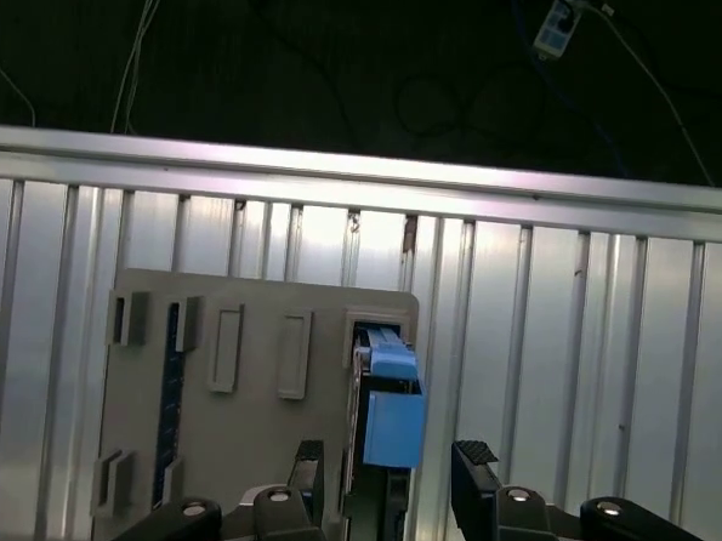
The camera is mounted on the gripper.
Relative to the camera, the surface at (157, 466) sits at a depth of 299 millimetres.
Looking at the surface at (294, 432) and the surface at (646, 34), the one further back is the surface at (646, 34).
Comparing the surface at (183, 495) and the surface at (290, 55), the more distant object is the surface at (290, 55).
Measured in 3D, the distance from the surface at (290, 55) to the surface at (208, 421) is 1075 millimetres.
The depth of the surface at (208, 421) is 323 millimetres.
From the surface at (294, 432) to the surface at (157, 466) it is 88 millimetres.
